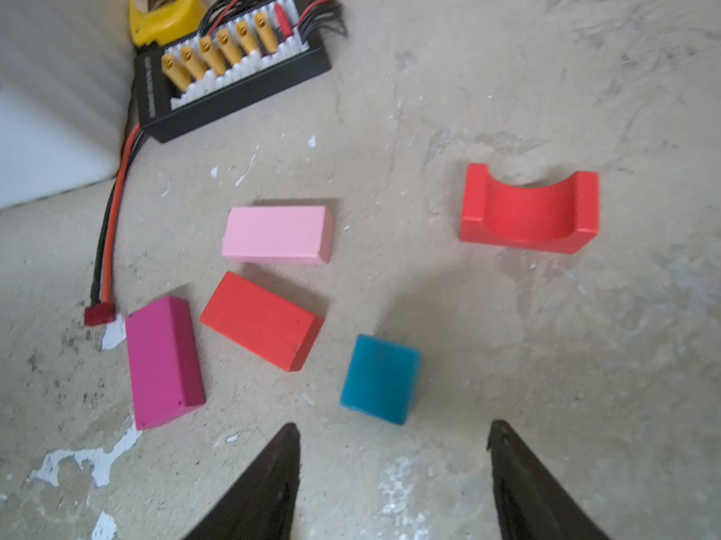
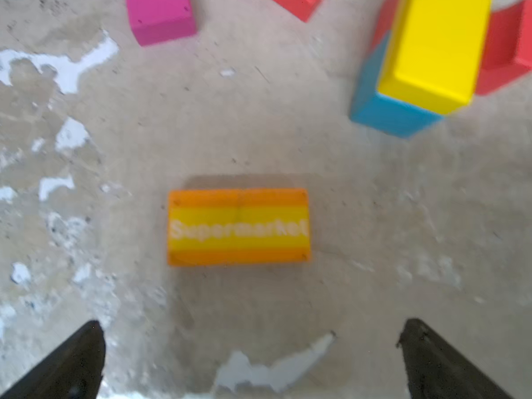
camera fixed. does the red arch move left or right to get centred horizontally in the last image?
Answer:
left
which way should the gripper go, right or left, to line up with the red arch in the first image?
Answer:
right
